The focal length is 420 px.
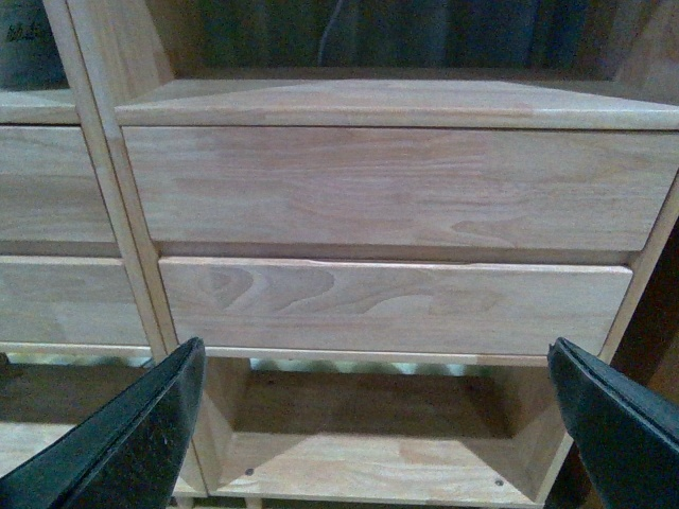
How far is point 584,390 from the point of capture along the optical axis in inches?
3.44

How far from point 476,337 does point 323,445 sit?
1.595 feet

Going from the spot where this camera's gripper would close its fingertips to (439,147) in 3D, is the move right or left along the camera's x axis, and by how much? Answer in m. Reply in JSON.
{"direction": "right", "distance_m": 0.091}

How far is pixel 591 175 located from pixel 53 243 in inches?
24.37

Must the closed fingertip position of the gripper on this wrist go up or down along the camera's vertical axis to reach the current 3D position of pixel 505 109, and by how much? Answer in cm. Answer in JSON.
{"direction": "up", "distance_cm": 16.5}

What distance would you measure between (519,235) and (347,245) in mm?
193

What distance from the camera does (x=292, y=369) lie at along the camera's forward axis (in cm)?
109.1

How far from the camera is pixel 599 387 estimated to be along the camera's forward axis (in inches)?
3.25

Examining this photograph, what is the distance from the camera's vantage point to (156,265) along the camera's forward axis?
51.5 centimetres

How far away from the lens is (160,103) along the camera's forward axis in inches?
16.78

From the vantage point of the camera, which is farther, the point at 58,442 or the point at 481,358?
the point at 481,358

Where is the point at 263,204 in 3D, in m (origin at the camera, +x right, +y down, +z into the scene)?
(-0.083, -0.061, 0.460)

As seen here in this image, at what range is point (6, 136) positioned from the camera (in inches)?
17.14

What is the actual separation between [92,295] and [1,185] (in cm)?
16.4

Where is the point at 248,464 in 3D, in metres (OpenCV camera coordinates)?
(-0.184, 0.415, 0.849)

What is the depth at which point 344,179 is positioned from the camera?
0.439 m

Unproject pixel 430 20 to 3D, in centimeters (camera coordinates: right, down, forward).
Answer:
(15.6, -41.4, 72.4)

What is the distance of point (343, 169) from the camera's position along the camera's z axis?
432mm

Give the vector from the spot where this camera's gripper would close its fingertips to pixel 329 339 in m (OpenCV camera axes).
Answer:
(-0.022, 0.085, 0.468)

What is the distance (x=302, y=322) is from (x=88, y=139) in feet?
1.046

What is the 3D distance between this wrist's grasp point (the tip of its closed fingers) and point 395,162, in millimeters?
351

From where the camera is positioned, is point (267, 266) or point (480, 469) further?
point (480, 469)

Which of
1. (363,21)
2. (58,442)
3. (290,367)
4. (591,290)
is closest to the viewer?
(58,442)

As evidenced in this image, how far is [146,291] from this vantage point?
535 millimetres

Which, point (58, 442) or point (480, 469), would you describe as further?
point (480, 469)

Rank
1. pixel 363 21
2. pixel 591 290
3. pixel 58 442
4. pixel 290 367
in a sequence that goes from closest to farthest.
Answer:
pixel 58 442 < pixel 591 290 < pixel 363 21 < pixel 290 367

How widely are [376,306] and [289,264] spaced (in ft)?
0.400
